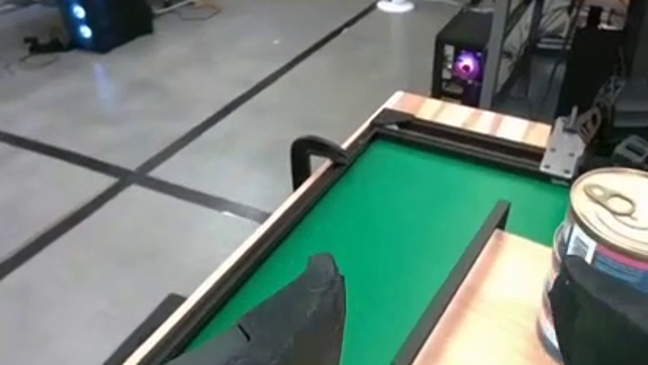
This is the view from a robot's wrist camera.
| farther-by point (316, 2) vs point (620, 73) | 3.8 metres |
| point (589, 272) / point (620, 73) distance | 0.7 metres |
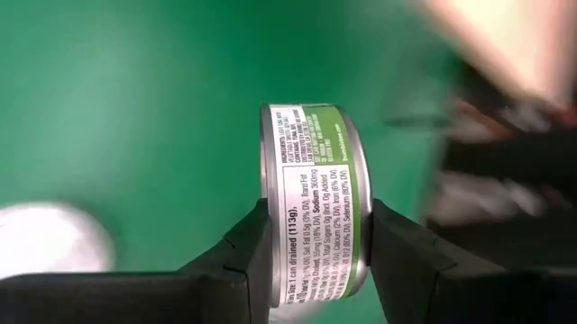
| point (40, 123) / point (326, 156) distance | 0.2 metres |
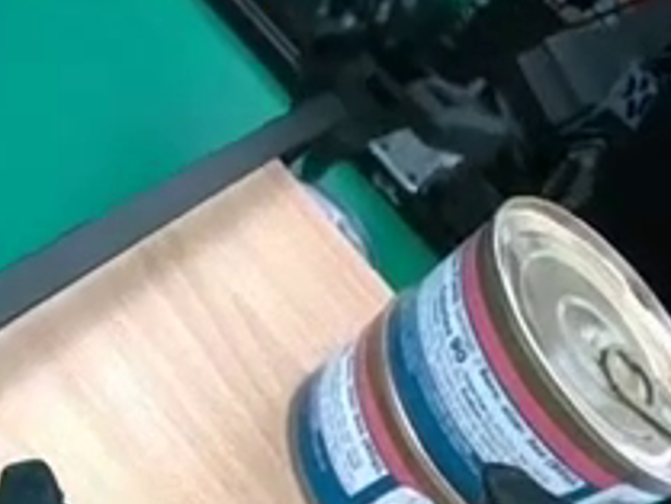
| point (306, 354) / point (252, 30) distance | 0.5 metres |
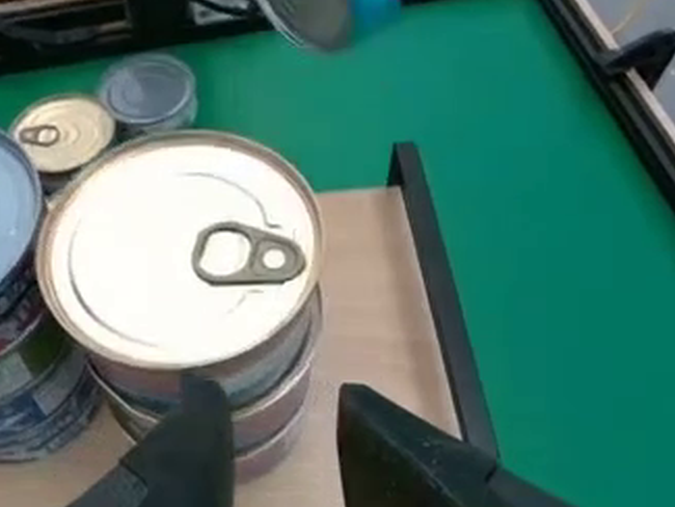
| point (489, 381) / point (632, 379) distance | 0.1 metres |
